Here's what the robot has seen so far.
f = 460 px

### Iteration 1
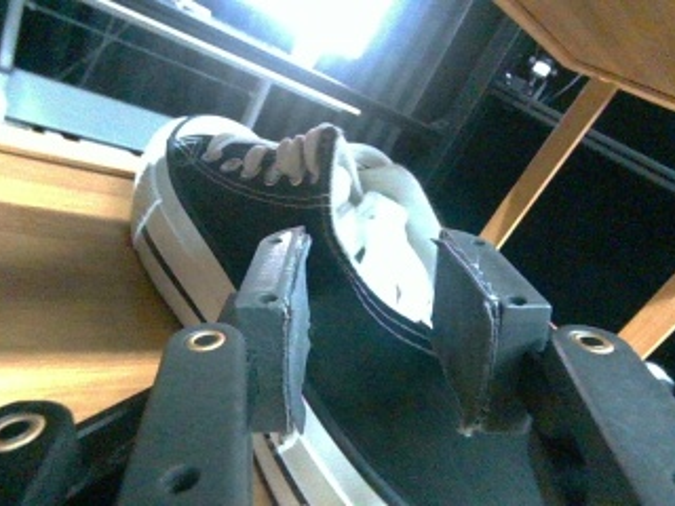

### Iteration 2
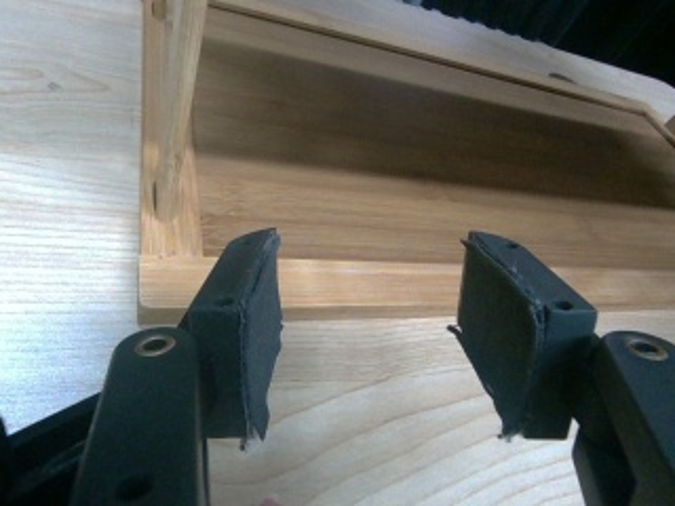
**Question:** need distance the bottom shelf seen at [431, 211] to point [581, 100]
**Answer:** 0.27 metres

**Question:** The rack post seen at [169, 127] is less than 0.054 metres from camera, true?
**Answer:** nope

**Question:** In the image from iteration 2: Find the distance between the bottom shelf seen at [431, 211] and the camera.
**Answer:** 0.23 metres

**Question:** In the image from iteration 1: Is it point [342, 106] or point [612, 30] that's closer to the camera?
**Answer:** point [612, 30]

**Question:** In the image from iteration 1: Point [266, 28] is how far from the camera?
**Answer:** 1.26 metres

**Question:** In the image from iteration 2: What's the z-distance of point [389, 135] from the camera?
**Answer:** 0.25 metres

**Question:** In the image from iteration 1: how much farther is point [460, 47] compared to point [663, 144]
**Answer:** 0.27 metres

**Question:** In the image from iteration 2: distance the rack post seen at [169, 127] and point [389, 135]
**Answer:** 0.15 metres

